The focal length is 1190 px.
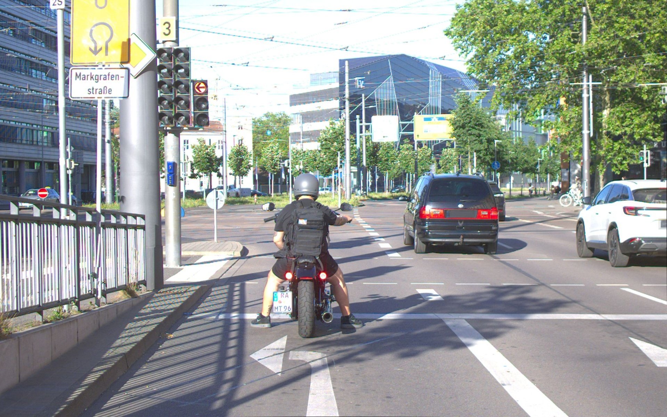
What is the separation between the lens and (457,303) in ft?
49.0

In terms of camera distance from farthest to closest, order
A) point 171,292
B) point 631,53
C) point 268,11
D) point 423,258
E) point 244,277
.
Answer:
point 631,53
point 268,11
point 423,258
point 244,277
point 171,292

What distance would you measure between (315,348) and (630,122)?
6233 cm

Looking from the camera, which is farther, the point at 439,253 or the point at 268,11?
the point at 268,11

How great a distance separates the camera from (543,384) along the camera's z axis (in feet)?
29.5

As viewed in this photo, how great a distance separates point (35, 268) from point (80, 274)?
5.41 ft

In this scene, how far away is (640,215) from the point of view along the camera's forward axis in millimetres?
20921

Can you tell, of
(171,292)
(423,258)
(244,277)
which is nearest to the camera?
(171,292)

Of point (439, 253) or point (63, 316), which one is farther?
point (439, 253)

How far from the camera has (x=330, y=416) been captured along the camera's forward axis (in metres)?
7.73

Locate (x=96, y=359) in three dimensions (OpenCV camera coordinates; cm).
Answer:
(-182, 119, 920)

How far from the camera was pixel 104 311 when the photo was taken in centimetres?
1130

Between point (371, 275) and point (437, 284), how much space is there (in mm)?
1750

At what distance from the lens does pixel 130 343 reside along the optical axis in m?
10.3

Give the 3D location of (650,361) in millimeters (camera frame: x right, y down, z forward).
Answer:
(2735, 1339, 10196)

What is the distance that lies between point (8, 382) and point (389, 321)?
594 cm

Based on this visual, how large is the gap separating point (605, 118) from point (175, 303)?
59.9m

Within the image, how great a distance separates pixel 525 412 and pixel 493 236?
1645 centimetres

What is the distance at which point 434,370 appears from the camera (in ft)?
31.9

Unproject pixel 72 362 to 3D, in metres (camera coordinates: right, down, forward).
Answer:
(-1.98, 1.20, 9.08)

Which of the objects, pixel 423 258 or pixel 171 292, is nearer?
pixel 171 292

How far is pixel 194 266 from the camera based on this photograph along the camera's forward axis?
804 inches

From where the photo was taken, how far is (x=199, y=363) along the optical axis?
32.6 feet
